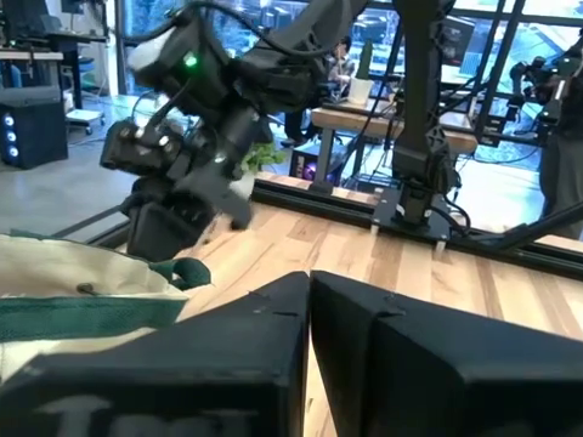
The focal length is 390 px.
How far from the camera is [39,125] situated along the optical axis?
3.172m

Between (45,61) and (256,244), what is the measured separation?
3.785 meters

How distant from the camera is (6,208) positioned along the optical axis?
246.8 centimetres

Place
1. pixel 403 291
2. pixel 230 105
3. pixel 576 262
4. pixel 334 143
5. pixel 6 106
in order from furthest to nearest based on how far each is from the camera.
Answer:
1. pixel 6 106
2. pixel 334 143
3. pixel 576 262
4. pixel 403 291
5. pixel 230 105

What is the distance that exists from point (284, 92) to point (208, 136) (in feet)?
0.273

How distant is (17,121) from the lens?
3.015 m

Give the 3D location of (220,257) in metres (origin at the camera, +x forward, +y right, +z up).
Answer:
(0.536, -0.098, -0.054)

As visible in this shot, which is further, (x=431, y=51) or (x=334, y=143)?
(x=334, y=143)

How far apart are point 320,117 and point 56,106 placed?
2572 mm

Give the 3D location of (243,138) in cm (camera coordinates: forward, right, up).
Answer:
(37.1, -4.6, 7.5)

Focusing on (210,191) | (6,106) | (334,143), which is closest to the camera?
(210,191)

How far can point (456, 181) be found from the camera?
0.656m

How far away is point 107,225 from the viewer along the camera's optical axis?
8.013 feet

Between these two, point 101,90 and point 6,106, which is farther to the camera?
point 101,90

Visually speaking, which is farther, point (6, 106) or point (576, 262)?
point (6, 106)

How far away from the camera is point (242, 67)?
0.344m

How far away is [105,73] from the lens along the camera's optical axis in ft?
14.720

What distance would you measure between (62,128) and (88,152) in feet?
1.293

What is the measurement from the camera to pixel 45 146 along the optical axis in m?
3.265

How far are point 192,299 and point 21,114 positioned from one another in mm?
3418

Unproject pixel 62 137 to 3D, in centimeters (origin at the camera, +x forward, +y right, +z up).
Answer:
(339.0, -203.5, 71.7)

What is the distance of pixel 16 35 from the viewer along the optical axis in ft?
10.851

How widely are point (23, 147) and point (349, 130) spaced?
2725 millimetres
